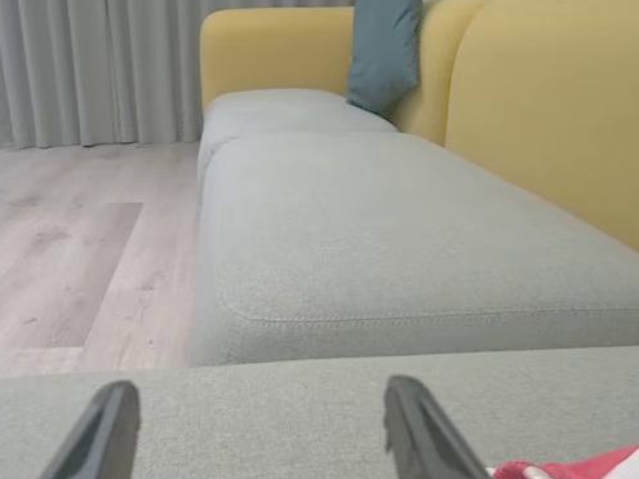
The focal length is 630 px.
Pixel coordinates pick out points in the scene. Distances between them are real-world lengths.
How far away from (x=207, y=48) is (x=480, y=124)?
1.731 m

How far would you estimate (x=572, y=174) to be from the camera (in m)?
1.081

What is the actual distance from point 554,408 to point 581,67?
824 mm

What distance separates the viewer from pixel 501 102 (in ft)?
4.487

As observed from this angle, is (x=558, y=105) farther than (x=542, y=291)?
Yes

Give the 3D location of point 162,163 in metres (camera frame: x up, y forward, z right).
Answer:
(0.373, 3.150, -0.780)

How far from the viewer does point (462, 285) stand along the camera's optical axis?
2.267 ft

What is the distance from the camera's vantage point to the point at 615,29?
39.95 inches

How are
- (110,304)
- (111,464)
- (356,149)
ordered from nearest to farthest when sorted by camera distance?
(111,464) → (356,149) → (110,304)

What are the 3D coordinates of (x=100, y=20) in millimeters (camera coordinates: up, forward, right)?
(1185, 3533, -1196)

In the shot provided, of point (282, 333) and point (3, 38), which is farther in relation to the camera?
point (3, 38)

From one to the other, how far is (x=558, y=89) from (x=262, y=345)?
2.556 feet

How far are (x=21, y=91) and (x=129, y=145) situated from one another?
664mm

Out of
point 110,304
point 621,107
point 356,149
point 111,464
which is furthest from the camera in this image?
point 110,304

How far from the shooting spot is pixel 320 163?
4.013 ft

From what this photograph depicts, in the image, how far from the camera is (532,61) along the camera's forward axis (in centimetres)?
125.0

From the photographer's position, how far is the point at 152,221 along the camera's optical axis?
7.099ft

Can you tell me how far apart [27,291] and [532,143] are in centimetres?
120.7

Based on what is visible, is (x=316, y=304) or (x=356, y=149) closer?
(x=316, y=304)

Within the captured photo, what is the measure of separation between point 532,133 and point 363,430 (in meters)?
0.977

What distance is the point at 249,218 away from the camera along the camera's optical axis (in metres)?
0.906

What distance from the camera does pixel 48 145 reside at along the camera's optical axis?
3646 millimetres

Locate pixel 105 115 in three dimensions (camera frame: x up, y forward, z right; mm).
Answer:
(710, 3674, -1235)
